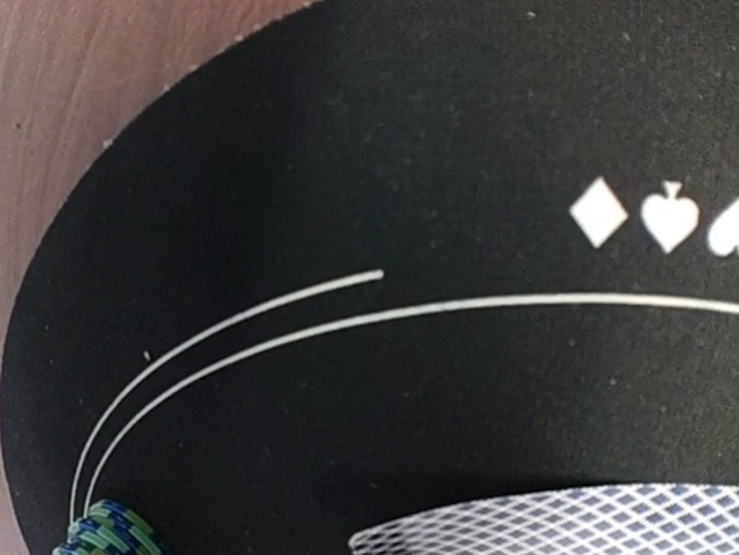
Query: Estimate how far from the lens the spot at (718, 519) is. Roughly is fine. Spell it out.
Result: Seven centimetres
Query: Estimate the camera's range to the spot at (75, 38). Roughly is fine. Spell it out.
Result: Ten centimetres
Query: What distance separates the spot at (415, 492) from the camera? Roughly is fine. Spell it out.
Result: Nine centimetres
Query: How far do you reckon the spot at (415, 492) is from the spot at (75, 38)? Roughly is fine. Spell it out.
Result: Thirteen centimetres
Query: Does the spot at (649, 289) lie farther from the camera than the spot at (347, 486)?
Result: Nope
